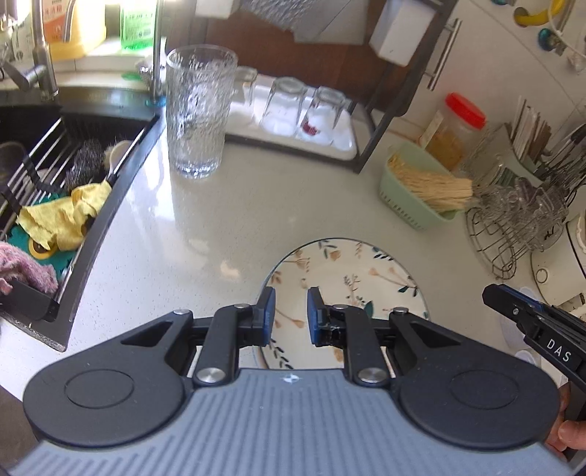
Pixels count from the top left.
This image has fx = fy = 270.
For the sink located at (110, 176) versus the white tray located at (344, 145), closer to the camera is the sink.
A string stretched from the pale countertop located at (205, 227) to the flowered plate located at (341, 271) would measure 16.2 cm.
The flowered plate located at (341, 271) appears at a camera distance of 29.3 cm.
Straight-line distance, the white tray located at (344, 145) to the yellow cloth located at (62, 216): 47.1 cm.
Between the surface at (218, 295) and the surface at (459, 204), the one lying at greater depth is the surface at (459, 204).
From the camera's viewpoint, the closer of the pale countertop located at (205, 227) and the surface at (344, 101) is the pale countertop located at (205, 227).
The direct distance between the surface at (218, 295) and the sink located at (110, 176) works out to 23.9 cm.
